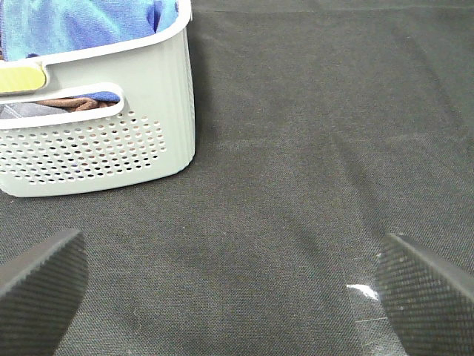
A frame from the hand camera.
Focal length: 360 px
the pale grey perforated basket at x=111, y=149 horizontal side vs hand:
left
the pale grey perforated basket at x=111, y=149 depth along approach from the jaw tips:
0.256 meters
